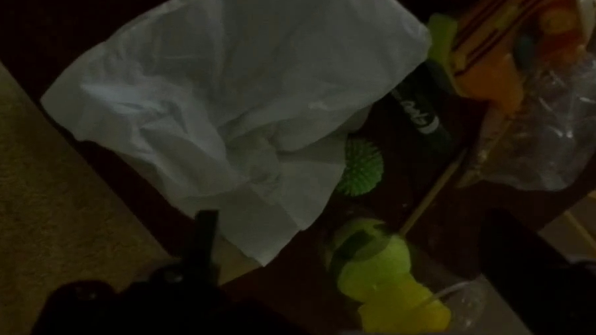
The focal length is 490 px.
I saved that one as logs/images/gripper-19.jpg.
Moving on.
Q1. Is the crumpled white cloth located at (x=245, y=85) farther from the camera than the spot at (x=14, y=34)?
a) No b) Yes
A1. b) Yes

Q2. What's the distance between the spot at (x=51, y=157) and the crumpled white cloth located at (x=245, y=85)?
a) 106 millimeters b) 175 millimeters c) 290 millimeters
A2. a) 106 millimeters

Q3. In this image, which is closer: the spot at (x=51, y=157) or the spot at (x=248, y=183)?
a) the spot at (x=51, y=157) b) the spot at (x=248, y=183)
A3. a) the spot at (x=51, y=157)

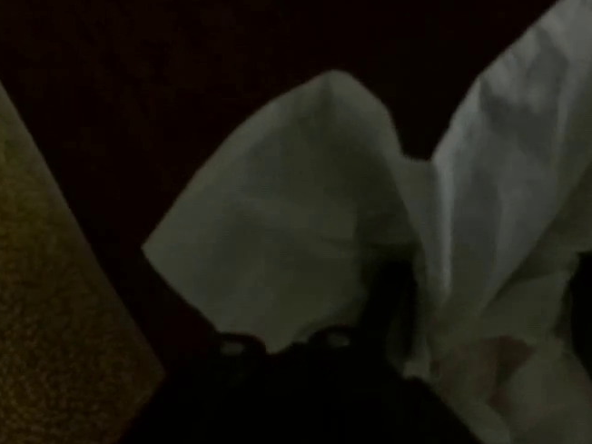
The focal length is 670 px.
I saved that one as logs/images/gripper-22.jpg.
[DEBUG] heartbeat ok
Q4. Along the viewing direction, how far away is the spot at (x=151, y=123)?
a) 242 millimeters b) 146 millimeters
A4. b) 146 millimeters

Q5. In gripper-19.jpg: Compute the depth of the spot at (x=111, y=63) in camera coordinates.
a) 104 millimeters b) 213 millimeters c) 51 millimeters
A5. b) 213 millimeters

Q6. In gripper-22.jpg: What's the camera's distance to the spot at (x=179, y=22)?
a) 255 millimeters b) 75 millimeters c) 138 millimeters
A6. c) 138 millimeters

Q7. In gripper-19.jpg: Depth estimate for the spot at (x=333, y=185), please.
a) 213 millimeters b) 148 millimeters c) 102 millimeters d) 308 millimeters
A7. d) 308 millimeters

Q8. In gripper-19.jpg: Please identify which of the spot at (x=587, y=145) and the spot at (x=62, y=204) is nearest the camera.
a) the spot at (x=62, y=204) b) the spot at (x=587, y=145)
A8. a) the spot at (x=62, y=204)

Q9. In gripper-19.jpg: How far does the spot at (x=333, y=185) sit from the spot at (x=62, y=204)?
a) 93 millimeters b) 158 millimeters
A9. b) 158 millimeters

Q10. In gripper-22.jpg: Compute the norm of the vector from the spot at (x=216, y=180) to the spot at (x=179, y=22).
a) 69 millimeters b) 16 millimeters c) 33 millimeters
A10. c) 33 millimeters

